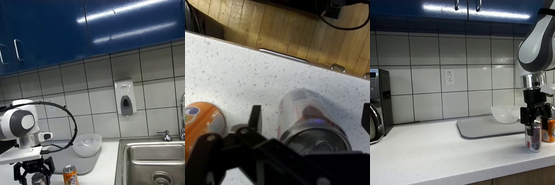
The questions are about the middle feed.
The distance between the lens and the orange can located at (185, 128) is 6.4 inches.
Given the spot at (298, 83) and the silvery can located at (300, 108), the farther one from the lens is the spot at (298, 83).
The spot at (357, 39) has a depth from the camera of 39.4 inches.
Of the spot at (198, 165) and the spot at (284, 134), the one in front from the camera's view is the spot at (198, 165).
